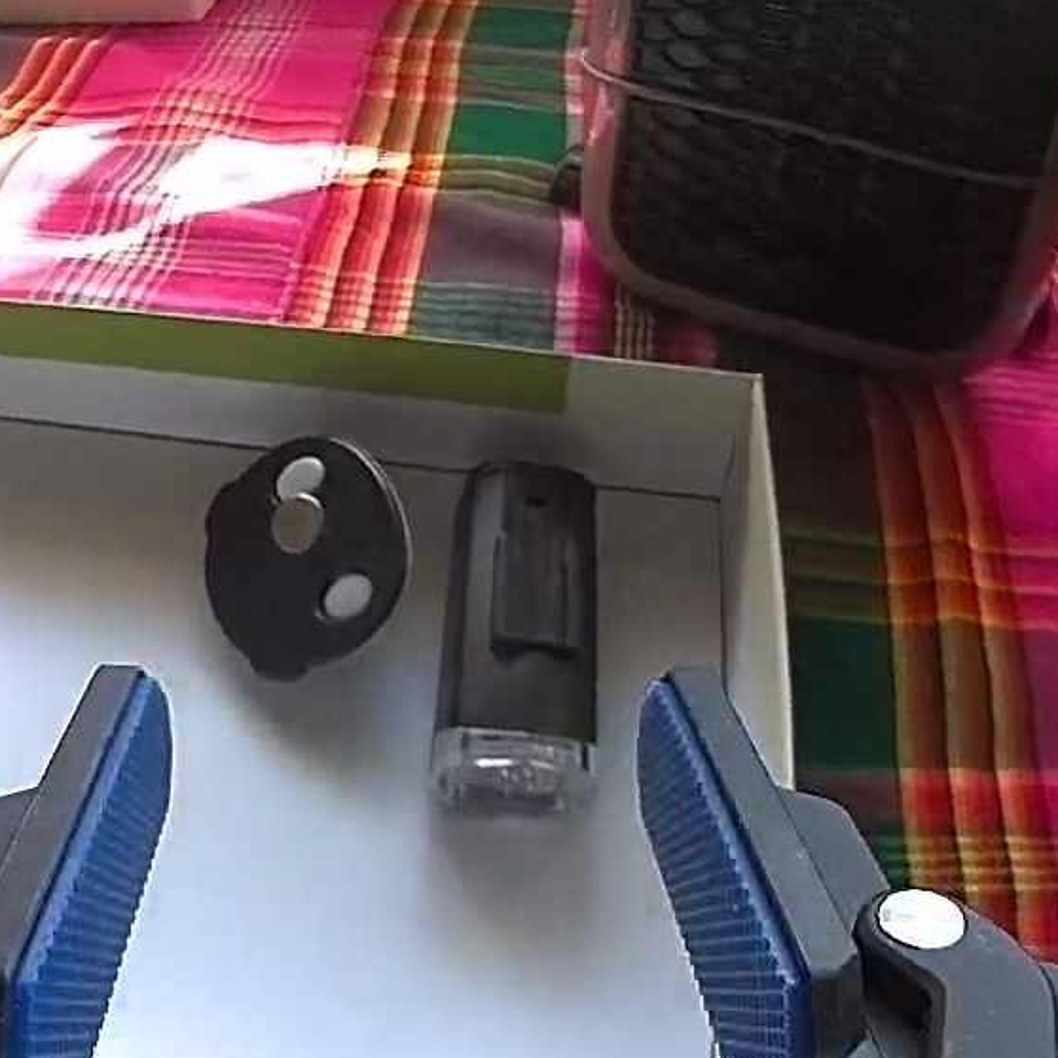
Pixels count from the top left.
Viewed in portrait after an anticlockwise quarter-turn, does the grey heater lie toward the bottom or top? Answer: top
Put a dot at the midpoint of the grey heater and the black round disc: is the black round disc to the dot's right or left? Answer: left
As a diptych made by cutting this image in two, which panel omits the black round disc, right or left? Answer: right
